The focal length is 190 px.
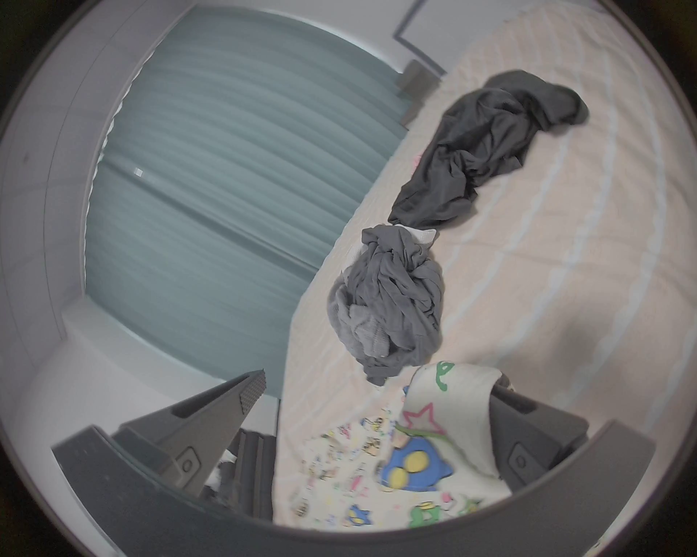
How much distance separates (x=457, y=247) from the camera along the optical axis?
268 mm

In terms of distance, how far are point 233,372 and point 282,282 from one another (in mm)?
1221

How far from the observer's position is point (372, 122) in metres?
1.10

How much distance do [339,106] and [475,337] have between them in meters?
1.53

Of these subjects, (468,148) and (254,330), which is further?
(254,330)

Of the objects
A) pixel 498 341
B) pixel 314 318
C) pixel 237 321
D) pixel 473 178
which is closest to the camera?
pixel 498 341

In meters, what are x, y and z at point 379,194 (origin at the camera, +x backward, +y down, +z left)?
(-0.769, -0.365, -0.137)

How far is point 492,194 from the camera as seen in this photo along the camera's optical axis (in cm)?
23.9

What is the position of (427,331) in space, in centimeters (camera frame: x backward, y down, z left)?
(-21.8, 6.6, -9.8)

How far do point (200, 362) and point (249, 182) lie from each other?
1809mm

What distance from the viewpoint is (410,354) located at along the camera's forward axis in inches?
9.06

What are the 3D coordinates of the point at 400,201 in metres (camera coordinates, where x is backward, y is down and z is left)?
(-0.380, -0.167, -0.114)

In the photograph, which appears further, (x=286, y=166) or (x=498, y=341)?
(x=286, y=166)

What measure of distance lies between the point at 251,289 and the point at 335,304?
131.4cm

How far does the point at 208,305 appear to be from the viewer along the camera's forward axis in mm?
1387

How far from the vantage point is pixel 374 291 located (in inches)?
10.49

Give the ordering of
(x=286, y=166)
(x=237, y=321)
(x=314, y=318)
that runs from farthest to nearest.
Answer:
(x=237, y=321) > (x=286, y=166) > (x=314, y=318)

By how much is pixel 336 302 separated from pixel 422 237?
0.631 feet

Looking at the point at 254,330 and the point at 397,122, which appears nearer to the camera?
the point at 397,122

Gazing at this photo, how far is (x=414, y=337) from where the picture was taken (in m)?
0.22

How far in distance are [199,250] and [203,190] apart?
456 millimetres

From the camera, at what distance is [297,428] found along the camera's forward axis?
0.44 meters

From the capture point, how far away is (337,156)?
1.16m
